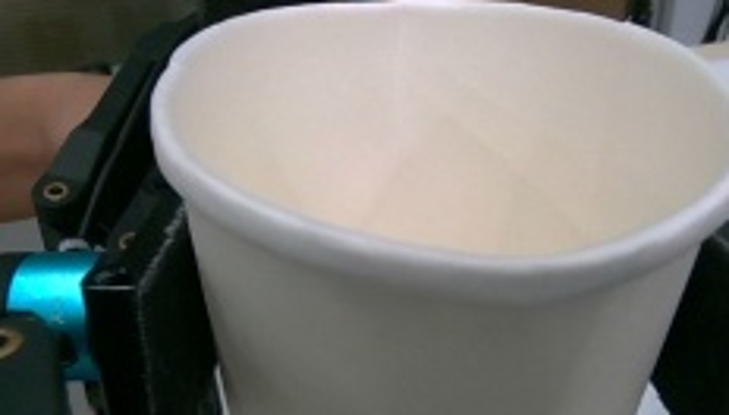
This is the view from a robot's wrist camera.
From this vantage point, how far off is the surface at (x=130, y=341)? Looks like 7.2 cm.
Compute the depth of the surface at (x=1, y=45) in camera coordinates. I'd estimate 169.0 cm.
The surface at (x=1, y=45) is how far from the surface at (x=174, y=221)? Around 186.8 cm, point to point.
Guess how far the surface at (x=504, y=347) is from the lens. Maybe 6.1 cm.
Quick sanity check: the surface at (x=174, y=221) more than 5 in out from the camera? no
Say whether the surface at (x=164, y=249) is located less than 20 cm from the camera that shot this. yes
